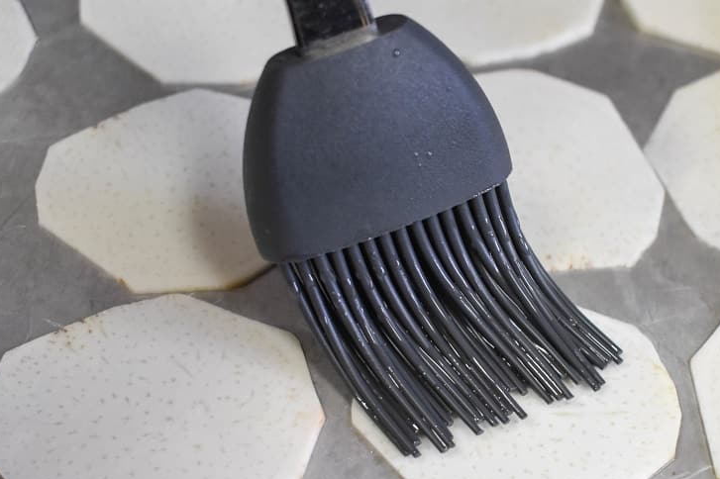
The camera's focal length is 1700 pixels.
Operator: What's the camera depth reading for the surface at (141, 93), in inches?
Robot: It's roughly 13 inches from the lens.
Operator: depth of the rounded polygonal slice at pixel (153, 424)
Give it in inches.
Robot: Approximately 11 inches.
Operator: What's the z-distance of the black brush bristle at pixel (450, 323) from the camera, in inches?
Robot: Estimated at 11 inches.
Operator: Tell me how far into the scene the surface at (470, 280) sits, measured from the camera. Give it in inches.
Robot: About 11 inches from the camera.
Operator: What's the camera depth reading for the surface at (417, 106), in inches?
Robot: The depth is 11 inches.
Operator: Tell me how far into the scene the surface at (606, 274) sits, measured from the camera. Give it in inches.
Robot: It's about 12 inches away.
